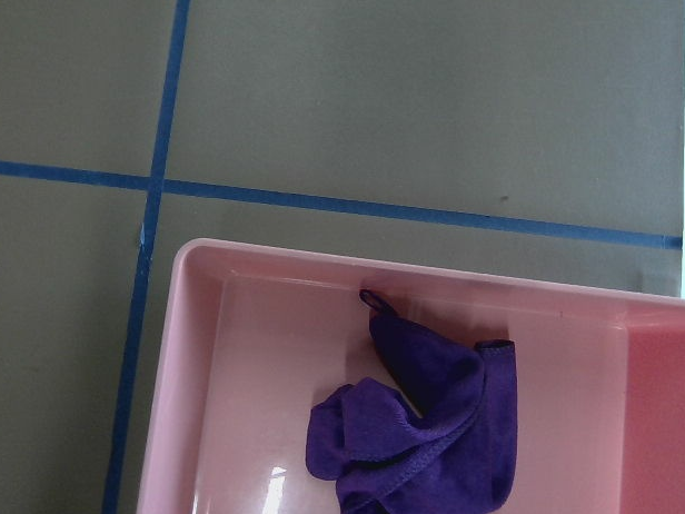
Tell me the distance from the camera to the spot at pixel (x=172, y=447). (in centimeters) Return JSON. Answer: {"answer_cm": 29.0}
Estimate the camera's range to the spot at pixel (x=89, y=442). (in centimeters) Return JSON. Answer: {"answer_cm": 35.4}
How far is the spot at pixel (x=196, y=60) from where the picture was taken (centimeters)? Return JSON. Answer: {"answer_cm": 38.8}
How far off is the spot at pixel (x=509, y=312) from whoever took this picture (centimeters)? Return JSON. Answer: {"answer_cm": 38.1}
which is nearer, the spot at pixel (x=538, y=444) or the spot at pixel (x=172, y=468)
Return JSON. Answer: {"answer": "spot at pixel (x=172, y=468)"}
How far does the camera sit from the spot at pixel (x=467, y=285) (centimeters)? Return JSON. Answer: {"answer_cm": 31.1}
